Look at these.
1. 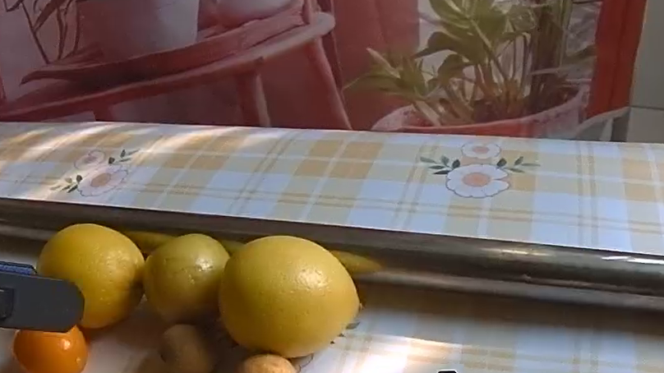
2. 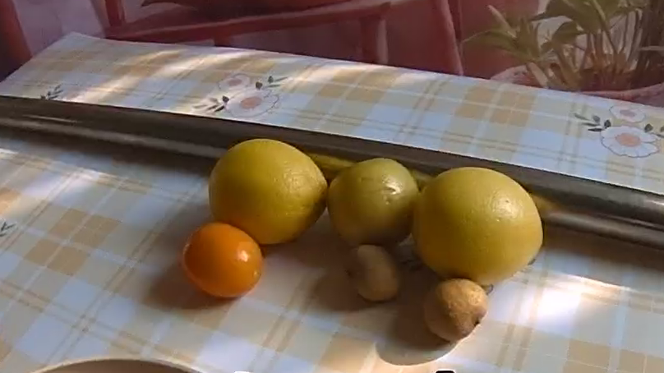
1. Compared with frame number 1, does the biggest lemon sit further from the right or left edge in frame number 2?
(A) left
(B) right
(A) left
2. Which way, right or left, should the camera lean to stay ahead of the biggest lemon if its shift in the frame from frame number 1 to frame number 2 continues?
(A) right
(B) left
(A) right
